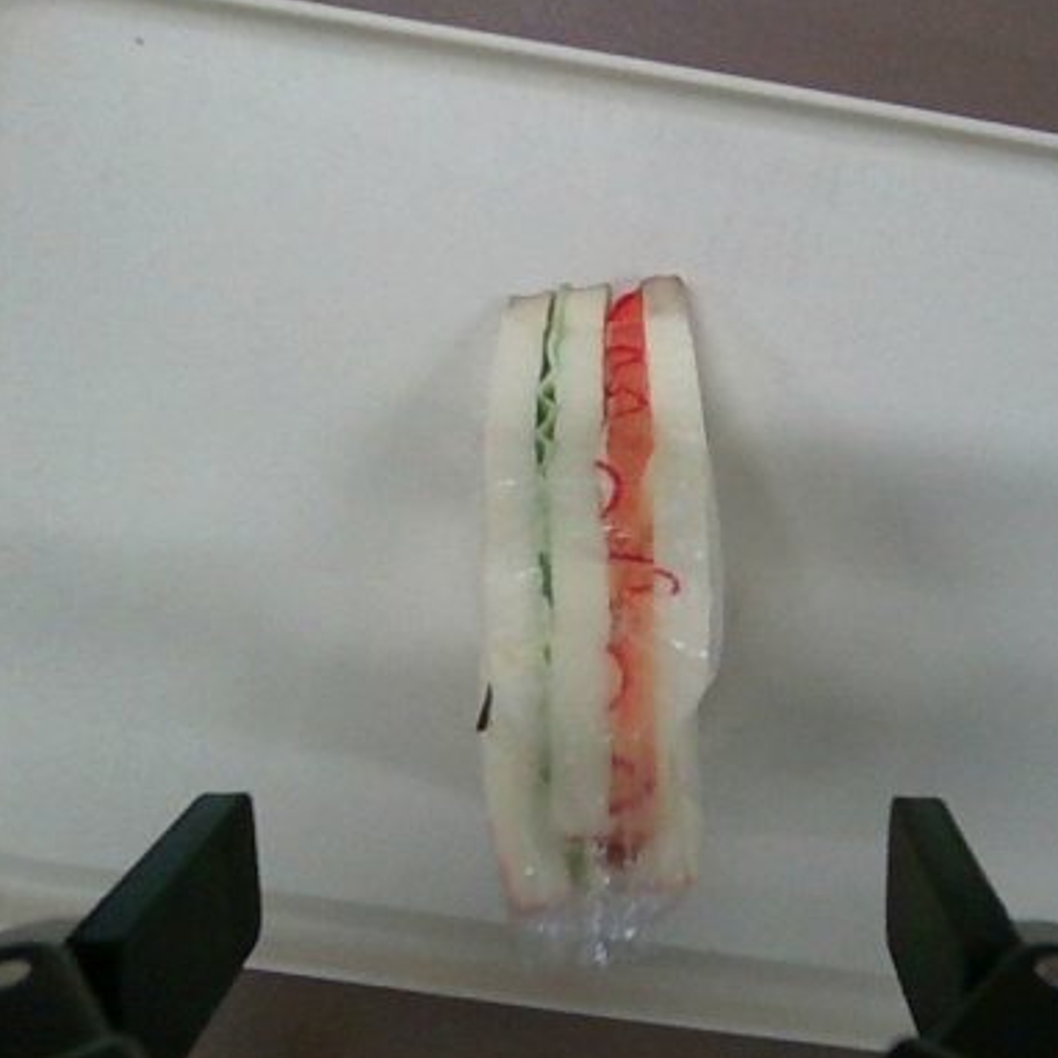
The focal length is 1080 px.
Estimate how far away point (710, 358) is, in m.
0.284
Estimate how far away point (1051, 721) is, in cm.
30.9
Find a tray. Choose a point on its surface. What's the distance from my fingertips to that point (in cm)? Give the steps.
Where the fingertips would meet: at (581, 813), depth: about 16.3 cm
Tray: at (1037, 383), depth: about 28.7 cm
Forward = object depth - fingertip depth = 28.7 - 16.3 = 12.4 cm
Right of the fingertips: about 11.3 cm
Down from the fingertips: about -7.5 cm
Straight-line distance = sqrt(forward^2 + right^2 + down^2) = sqrt(12.4^2 + 11.3^2 + (-7.5)^2) = 18.4 cm
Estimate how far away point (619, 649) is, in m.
0.235
